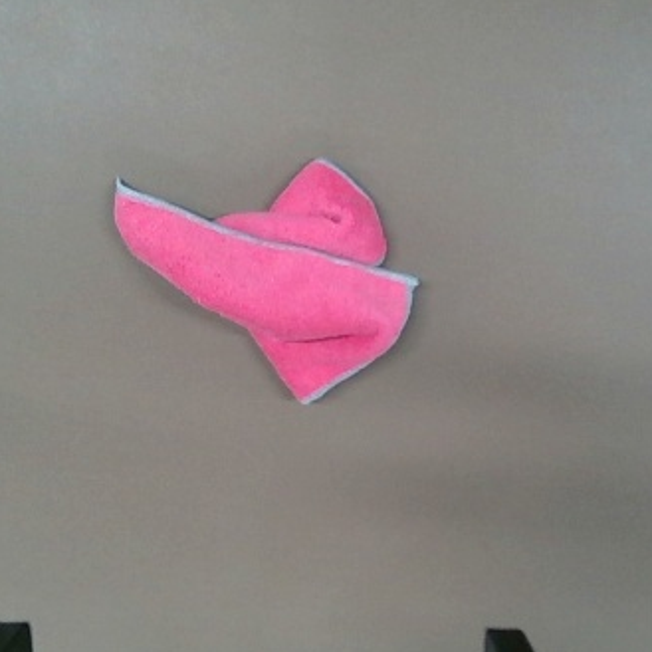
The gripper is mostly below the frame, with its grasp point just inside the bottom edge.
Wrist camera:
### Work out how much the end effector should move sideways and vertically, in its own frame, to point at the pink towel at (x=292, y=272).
Left: 0.1 inches, then up: 3.1 inches.

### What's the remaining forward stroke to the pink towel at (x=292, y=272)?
Approx. 14.4 inches.

